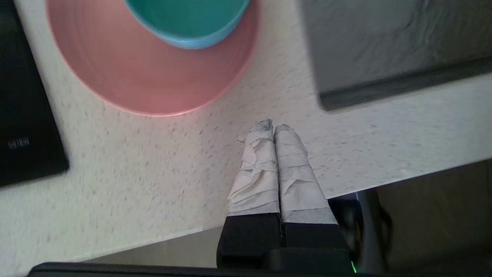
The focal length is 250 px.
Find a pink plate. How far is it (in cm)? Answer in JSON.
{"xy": [158, 79], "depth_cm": 27.4}
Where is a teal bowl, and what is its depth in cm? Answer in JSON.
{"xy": [192, 23], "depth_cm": 26.0}
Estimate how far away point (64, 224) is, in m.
0.29
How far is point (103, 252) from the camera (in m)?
0.30
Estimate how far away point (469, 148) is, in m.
0.32
